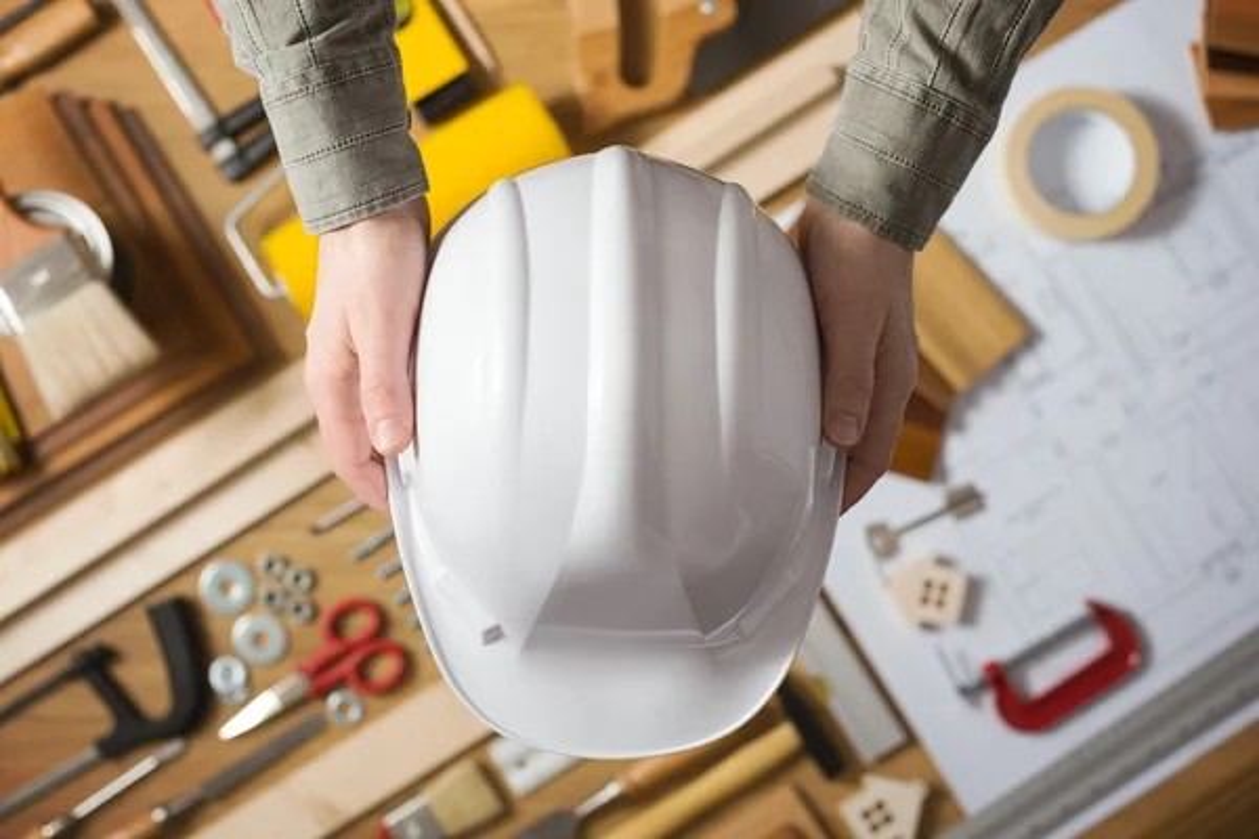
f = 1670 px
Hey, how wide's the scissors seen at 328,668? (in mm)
That'd be about 54 mm.

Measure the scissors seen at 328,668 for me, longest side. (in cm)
About 13.0 cm, I think.

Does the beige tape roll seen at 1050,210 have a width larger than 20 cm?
no

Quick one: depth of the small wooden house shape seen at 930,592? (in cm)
That's 110.2 cm.

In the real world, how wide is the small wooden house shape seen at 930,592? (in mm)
Around 52 mm across.

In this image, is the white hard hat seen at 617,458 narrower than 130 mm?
no

